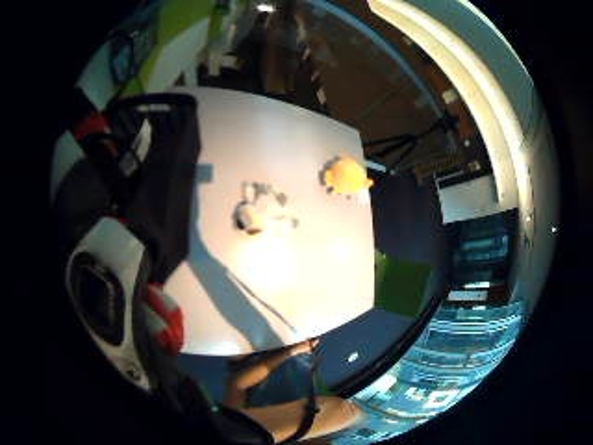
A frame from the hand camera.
What is the depth value of the point at (249, 197)? About 13.3 inches
the depth at the point at (217, 156)? About 12.4 inches
What distance separates the point at (304, 290) from the camera? About 14.5 inches
How far off is the point at (417, 238) from whoever took this picture? About 90.1 inches
